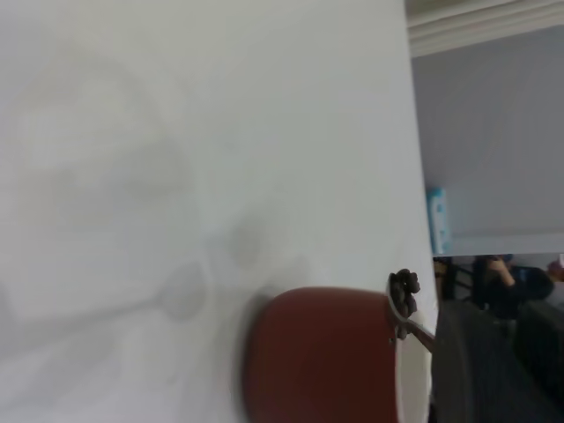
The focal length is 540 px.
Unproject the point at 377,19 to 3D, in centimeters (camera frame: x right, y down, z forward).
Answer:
(10.5, -23.1, 63.4)

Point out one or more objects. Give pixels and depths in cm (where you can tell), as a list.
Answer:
- red cup [321, 357]: 27.4 cm
- loaded spoon [406, 298]

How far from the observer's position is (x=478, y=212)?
4.877ft

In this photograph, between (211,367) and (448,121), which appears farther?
(448,121)

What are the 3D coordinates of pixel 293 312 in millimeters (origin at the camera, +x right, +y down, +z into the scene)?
(3, 53, 300)

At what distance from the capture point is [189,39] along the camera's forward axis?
0.917ft

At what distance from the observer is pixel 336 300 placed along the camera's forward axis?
297 mm

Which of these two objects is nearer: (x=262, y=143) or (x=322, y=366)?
(x=322, y=366)

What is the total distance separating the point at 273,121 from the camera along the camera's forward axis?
0.363 metres

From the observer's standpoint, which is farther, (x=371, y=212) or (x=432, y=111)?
(x=432, y=111)

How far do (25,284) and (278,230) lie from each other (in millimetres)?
196

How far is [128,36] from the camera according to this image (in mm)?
237

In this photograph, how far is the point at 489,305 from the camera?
429.1 centimetres

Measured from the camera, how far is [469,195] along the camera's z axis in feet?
4.855

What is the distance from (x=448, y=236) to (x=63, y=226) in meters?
1.463

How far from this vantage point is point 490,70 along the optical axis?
1328 millimetres

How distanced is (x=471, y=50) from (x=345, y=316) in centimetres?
122.1

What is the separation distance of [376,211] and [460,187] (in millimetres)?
988
